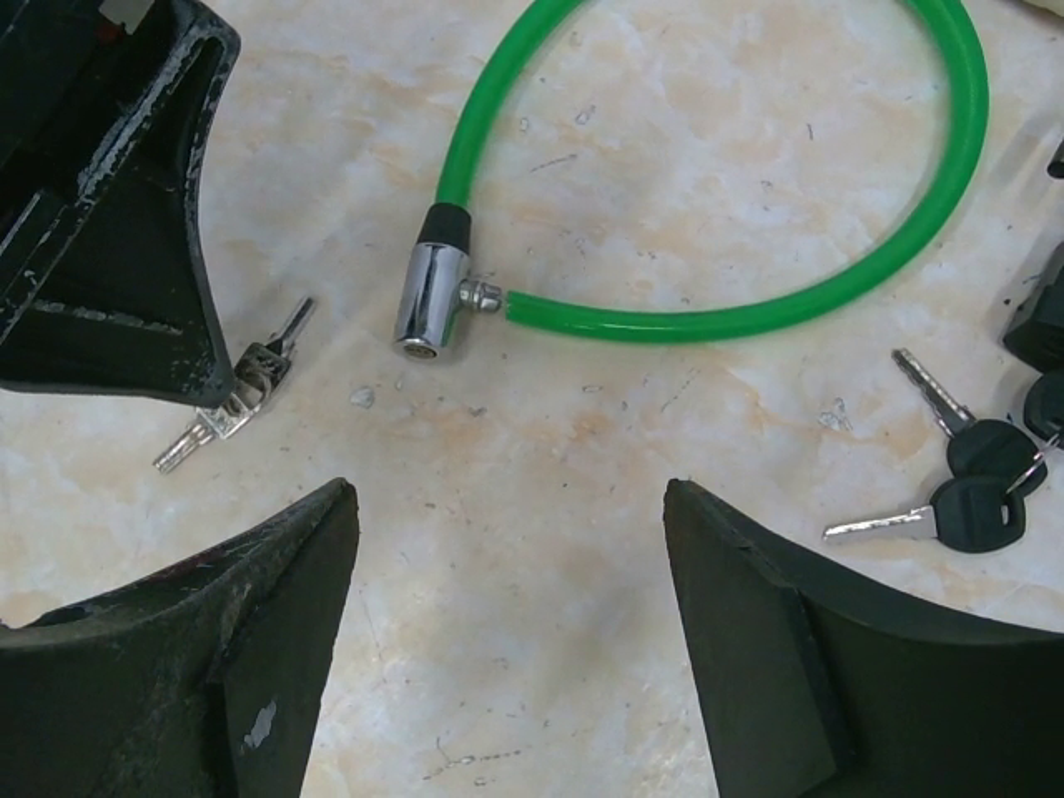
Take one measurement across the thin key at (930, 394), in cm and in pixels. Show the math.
True size ~ 3.4 cm
Edge pixels: (893, 356), (964, 428)
Apparent size = sqrt((964 - 893)**2 + (428 - 356)**2) = 101 px
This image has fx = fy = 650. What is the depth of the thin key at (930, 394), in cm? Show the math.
Distance from the camera = focal length * true size / apparent size = 650 * 3.4 / 101 = 21.9 cm
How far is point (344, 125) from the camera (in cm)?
27.2
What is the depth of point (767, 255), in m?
0.25
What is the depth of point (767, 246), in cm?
25.0
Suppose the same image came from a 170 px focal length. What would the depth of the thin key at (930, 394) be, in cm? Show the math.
Distance from the camera = focal length * true size / apparent size = 170 * 3.4 / 101 = 5.7 cm
